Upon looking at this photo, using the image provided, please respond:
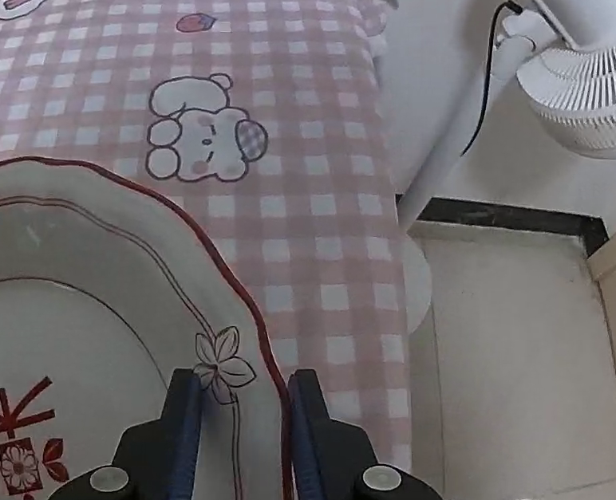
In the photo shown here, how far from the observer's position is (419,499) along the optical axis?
0.244 ft

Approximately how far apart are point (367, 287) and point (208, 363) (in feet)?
0.362

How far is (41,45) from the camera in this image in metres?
0.272

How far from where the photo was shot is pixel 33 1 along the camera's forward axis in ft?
0.971

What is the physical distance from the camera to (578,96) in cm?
42.5

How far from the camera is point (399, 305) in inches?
8.62

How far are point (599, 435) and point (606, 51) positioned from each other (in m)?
0.916

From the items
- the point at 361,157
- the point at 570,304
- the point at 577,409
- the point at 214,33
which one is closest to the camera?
the point at 361,157

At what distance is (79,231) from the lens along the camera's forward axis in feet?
0.441

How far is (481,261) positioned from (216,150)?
0.989 metres

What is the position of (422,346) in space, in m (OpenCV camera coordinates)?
(0.245, 0.201, 1.010)

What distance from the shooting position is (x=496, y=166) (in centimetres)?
95.2

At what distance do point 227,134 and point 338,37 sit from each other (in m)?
0.115

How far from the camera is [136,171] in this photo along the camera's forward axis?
0.232 m

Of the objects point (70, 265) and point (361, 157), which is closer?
point (70, 265)

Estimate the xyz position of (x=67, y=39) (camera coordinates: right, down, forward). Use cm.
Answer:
(-15.5, -14.2, 27.6)

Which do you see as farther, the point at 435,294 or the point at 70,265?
the point at 435,294

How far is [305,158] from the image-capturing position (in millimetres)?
250

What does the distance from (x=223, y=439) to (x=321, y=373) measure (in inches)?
3.28

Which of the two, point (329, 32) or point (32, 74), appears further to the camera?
point (329, 32)

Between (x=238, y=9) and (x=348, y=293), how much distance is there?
8.48 inches

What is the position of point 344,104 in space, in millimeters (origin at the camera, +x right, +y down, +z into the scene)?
(22, -83, 272)

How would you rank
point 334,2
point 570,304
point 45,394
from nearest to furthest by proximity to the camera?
point 45,394 < point 334,2 < point 570,304
